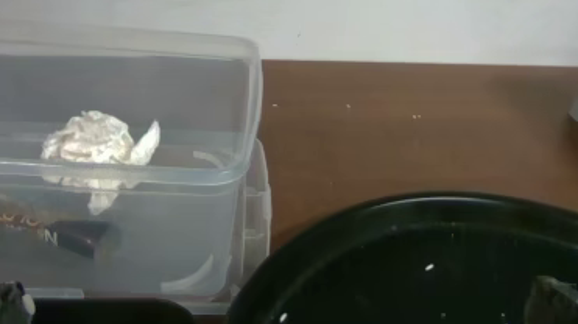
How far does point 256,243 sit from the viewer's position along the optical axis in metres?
0.349

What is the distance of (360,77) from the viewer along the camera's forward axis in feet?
1.982

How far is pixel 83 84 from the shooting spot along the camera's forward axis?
418 millimetres

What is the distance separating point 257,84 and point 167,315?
160 mm

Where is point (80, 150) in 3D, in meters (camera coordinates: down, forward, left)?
(-0.008, 0.355, 0.148)

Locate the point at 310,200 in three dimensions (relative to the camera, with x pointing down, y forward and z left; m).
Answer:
(0.029, 0.401, -0.017)

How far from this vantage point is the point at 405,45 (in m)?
0.642

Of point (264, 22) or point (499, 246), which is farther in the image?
point (264, 22)

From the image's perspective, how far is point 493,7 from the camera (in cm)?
63.2

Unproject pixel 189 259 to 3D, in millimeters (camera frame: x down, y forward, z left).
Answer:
(53, 279, 54)

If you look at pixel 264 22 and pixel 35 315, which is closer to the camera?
pixel 35 315

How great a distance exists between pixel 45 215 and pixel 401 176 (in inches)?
11.31

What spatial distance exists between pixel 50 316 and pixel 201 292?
83 millimetres

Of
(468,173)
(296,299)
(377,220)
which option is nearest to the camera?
(296,299)

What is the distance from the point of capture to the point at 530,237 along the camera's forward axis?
376mm

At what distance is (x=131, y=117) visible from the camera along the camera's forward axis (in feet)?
1.432

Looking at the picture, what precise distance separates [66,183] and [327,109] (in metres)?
0.331

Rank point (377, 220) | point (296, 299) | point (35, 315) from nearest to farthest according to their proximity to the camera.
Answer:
point (35, 315), point (296, 299), point (377, 220)

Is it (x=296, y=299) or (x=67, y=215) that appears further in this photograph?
(x=296, y=299)

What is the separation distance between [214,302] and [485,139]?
33.5cm

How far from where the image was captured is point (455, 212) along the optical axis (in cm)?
37.7

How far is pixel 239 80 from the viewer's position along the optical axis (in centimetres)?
40.8

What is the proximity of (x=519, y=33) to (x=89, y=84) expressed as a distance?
1.768 ft
